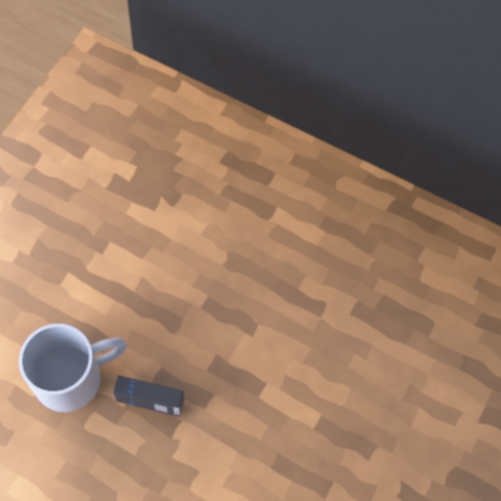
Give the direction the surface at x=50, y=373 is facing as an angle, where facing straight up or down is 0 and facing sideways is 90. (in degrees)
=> 0°
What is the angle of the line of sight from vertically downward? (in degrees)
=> 24°
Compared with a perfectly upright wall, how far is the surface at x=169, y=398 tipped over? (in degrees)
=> 90°
